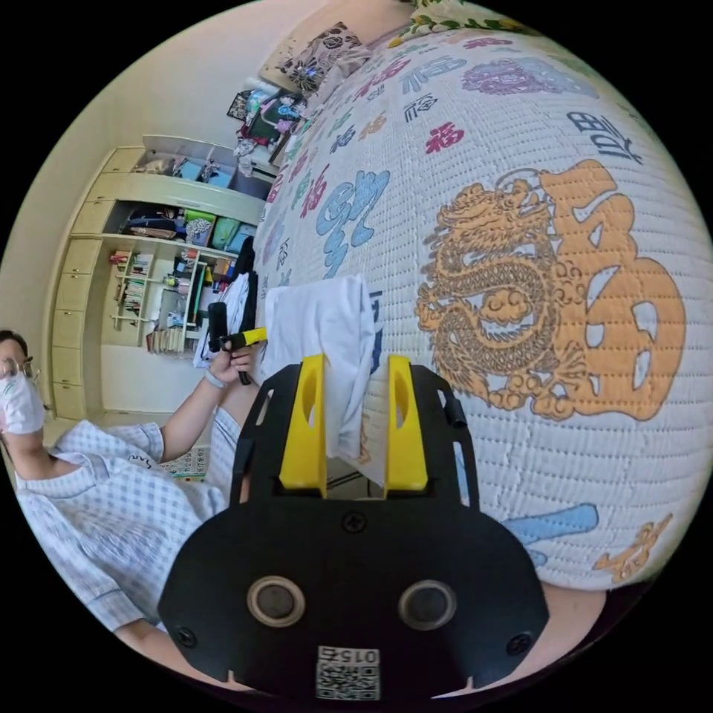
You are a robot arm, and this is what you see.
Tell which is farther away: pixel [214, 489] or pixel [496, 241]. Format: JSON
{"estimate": "pixel [214, 489]"}

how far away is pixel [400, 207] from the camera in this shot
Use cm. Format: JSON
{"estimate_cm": 15.5}

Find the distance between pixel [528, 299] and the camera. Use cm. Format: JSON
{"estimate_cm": 8.4}

